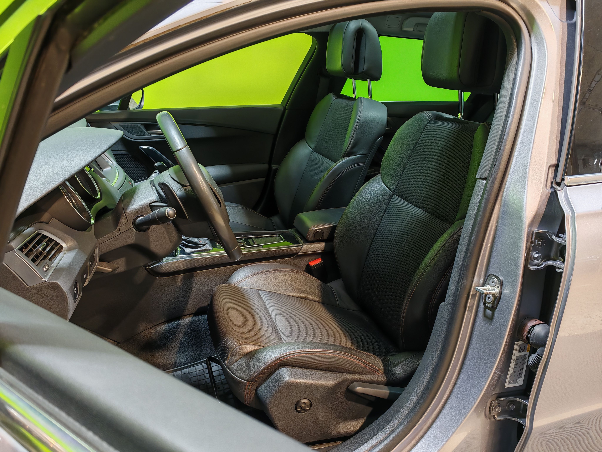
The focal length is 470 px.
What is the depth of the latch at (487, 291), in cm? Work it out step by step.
Edge pixels: (490, 273), (490, 309)
Actual span ≈ 6.8 cm
Span in pixels = 309 − 273 = 36 px
Distance = focal length × actual span ÷ span in pixels = 470 × 6.8 ÷ 36 = 88.8 cm
